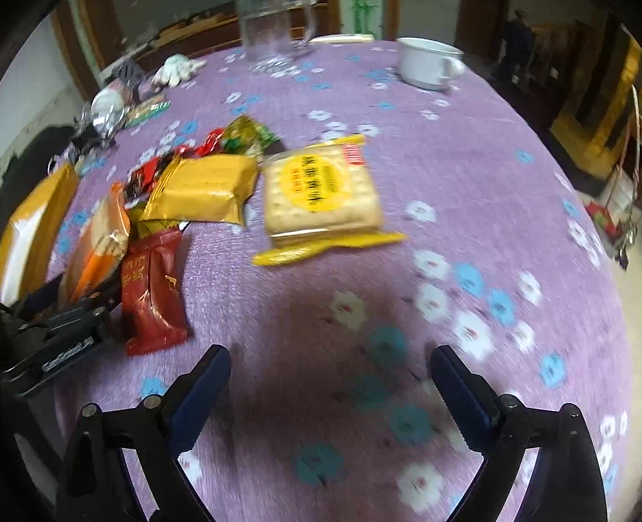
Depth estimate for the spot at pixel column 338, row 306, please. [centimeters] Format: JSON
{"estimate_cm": 13.3}
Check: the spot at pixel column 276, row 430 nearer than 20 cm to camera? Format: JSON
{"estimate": true}
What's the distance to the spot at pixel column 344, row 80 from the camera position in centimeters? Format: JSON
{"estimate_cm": 28.4}
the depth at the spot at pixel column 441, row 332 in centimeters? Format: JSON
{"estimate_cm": 11.9}
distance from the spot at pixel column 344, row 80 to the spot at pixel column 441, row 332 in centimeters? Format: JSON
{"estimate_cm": 32.7}
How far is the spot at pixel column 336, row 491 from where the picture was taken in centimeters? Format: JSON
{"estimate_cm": 8.3}
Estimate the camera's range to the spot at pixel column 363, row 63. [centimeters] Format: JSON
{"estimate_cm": 31.7}
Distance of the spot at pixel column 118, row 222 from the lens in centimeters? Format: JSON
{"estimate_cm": 12.8}
